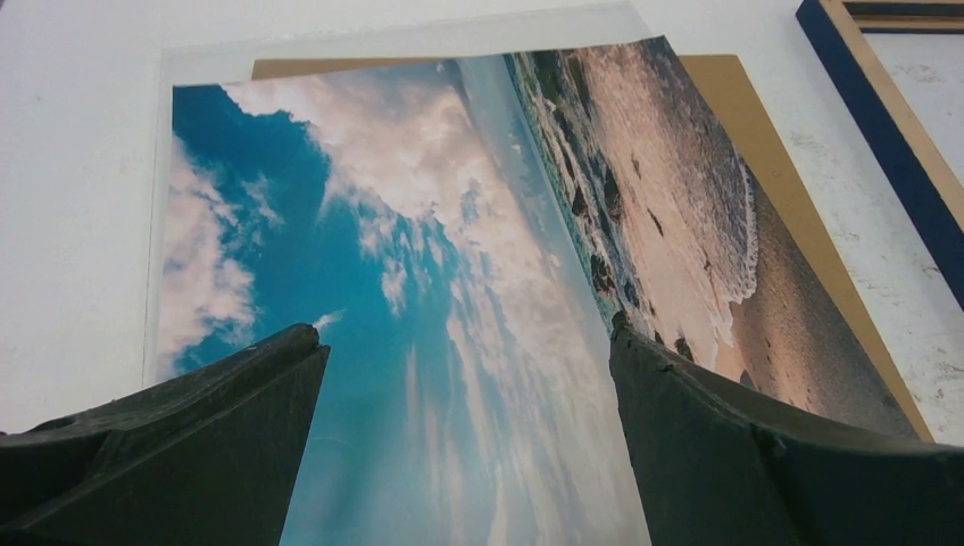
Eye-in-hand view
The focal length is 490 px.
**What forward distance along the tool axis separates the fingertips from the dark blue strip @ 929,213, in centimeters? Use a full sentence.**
The dark blue strip @ 929,213 lies ahead of the gripper tips, along the gripper axis, by 11.0 cm.

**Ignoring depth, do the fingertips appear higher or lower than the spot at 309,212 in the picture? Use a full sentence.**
In the picture, the fingertips appear lower than the spot at 309,212.

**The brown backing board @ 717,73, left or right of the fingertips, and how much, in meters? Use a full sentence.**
The horizontal offset in the image from the tool tip to the brown backing board @ 717,73 is 0.154 m to the right.

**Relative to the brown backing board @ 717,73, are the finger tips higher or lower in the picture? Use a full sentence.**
In the picture, the finger tips appear lower than the brown backing board @ 717,73.

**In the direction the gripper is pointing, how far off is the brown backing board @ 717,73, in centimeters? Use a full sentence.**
Depth-wise, along the approach, the brown backing board @ 717,73 lies in front of the fingers by 21.8 cm.

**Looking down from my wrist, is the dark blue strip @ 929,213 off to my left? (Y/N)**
N

